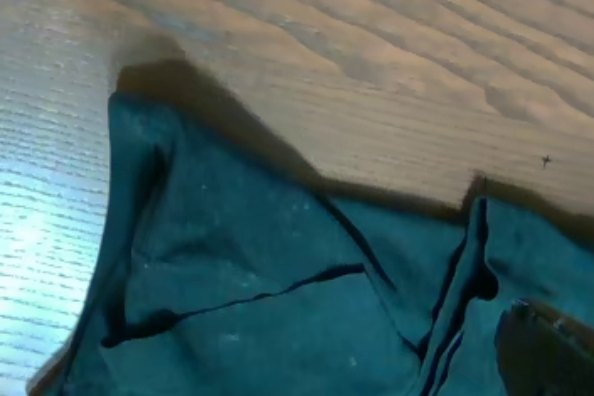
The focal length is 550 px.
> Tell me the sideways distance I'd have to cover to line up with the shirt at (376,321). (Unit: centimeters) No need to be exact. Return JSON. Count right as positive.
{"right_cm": 6}
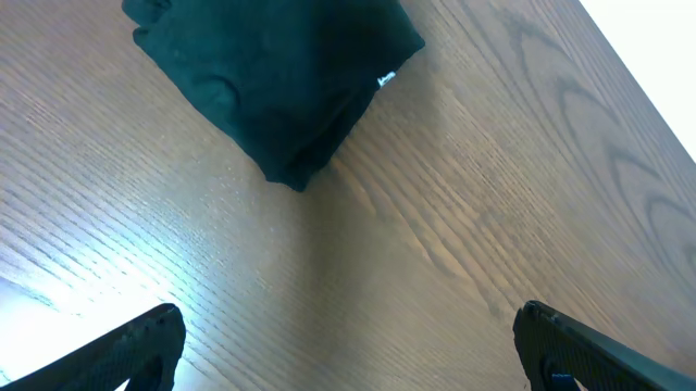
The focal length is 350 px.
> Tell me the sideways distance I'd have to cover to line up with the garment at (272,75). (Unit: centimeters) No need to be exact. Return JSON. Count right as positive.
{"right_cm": -6}
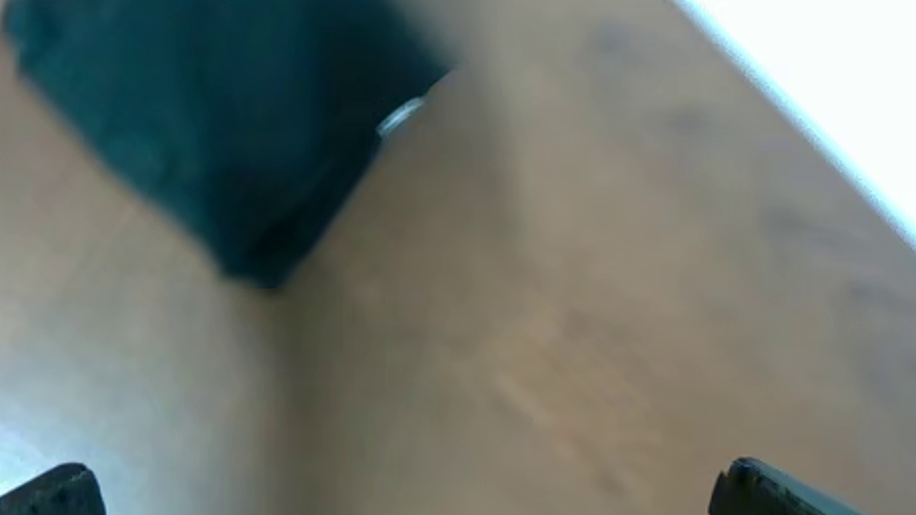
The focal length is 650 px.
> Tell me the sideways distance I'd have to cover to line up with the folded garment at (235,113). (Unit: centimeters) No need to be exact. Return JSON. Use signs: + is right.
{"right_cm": -8}
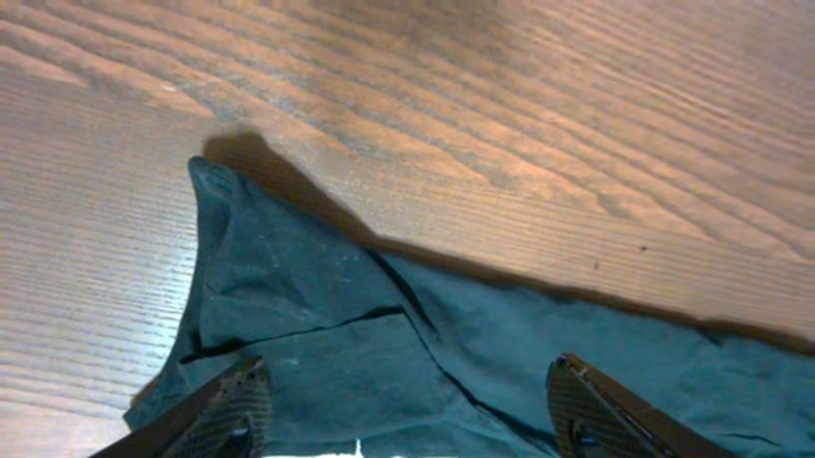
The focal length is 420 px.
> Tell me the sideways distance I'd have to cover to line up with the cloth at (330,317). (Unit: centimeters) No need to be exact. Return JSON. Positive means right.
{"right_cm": -4}
